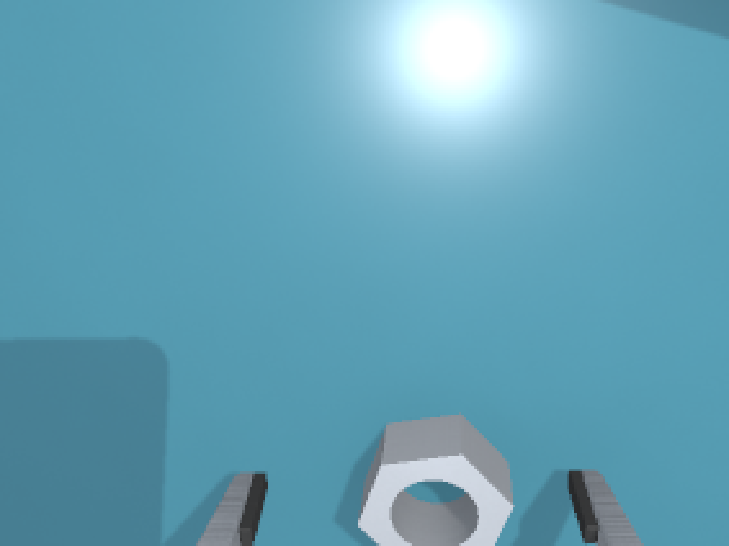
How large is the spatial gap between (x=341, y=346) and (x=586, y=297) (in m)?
0.046

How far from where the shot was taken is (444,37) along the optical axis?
11.9cm

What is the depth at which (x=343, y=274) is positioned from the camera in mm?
136

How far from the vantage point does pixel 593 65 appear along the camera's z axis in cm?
11.8

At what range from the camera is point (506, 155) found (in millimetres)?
125

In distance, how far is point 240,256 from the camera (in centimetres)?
13.7

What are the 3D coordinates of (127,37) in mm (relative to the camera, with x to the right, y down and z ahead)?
(-38, -38, 125)

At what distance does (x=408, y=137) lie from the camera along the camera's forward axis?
0.125m

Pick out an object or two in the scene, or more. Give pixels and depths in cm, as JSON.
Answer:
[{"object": "tray", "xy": [343, 222], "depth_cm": 13.2}, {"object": "nut", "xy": [436, 521], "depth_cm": 14.9}]

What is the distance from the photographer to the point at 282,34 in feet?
0.399

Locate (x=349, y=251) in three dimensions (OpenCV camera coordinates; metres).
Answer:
(-0.003, -0.004, 0.134)

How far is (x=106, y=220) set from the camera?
138mm
